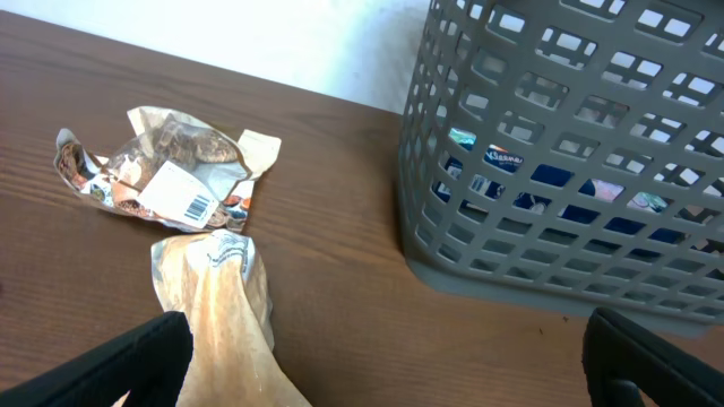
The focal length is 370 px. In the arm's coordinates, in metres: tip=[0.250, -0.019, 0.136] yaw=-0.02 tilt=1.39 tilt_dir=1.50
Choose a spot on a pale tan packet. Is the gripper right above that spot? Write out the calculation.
Pale tan packet: at (209, 273)
Where the gripper would land: below the picture
Offset right in the picture ≈ -0.066 m
Offset up in the picture ≈ 0.092 m
Picture right, in the arm's axes = (cos(yaw), sin(yaw)) = (cos(-0.02), sin(-0.02)) = (1.000, -0.020)
Picture up, in the arm's axes = (-sin(yaw), cos(yaw)) = (0.020, 1.000)
Move = offset right × picture right + offset up × picture up = -0.066 × (1.000, -0.020) + 0.092 × (0.020, 1.000) = (-0.064, 0.093) m
Target = tip + move = (0.250, -0.019) + (-0.064, 0.093) = (0.186, 0.074) m
Length of the move = √((-0.064)² + 0.093²) = 0.113 m
Lined up (within 0.02 m)? 0.113 ≥ 0.02, so no
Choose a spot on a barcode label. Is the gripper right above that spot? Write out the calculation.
Barcode label: at (174, 196)
Where the gripper would land: below the picture
Offset right in the picture ≈ -0.115 m
Offset up in the picture ≈ 0.165 m
Picture right, in the arm's axes = (cos(yaw), sin(yaw)) = (cos(-0.02), sin(-0.02)) = (1.000, -0.020)
Picture up, in the arm's axes = (-sin(yaw), cos(yaw)) = (0.020, 1.000)
Move = offset right × picture right + offset up × picture up = -0.115 × (1.000, -0.020) + 0.165 × (0.020, 1.000) = (-0.112, 0.167) m
Target = tip + move = (0.250, -0.019) + (-0.112, 0.167) = (0.138, 0.148) m
Length of the move = √((-0.112)² + 0.167²) = 0.201 m
Lined up (within 0.02 m)? 0.201 ≥ 0.02, so no
